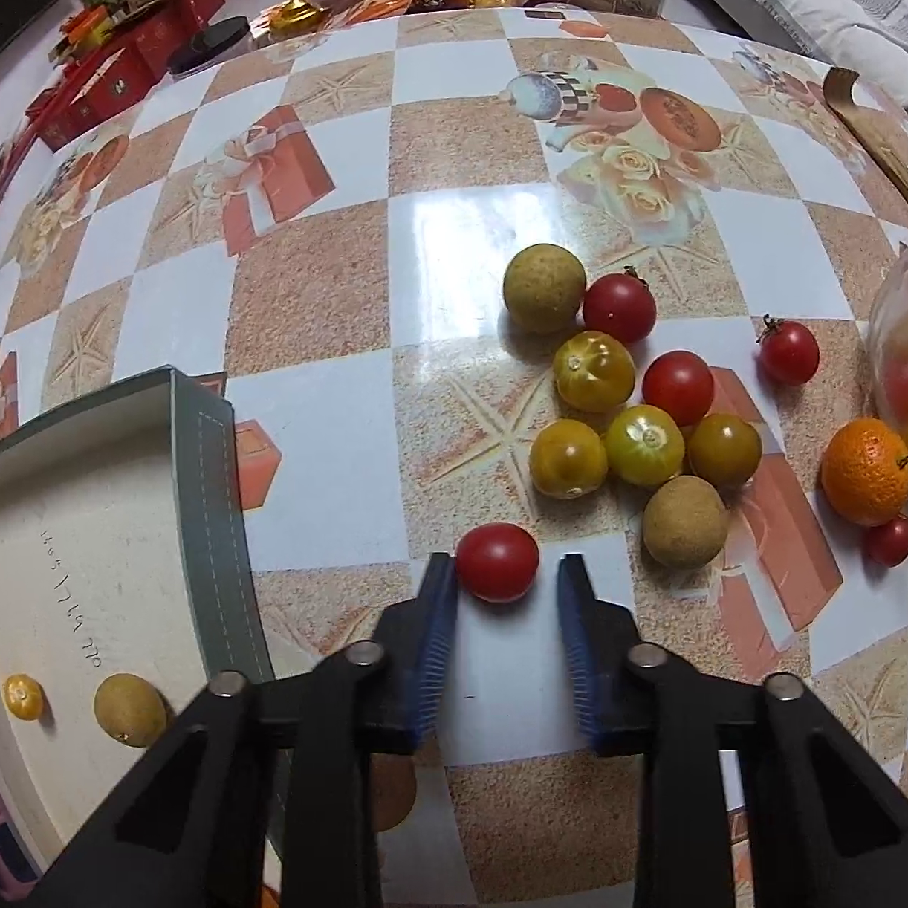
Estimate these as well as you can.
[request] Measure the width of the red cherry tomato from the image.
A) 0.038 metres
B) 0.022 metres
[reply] B
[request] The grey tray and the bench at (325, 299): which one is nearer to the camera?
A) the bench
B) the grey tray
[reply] B
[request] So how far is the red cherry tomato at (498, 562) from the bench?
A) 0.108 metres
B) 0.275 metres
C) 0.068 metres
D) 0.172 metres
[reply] A
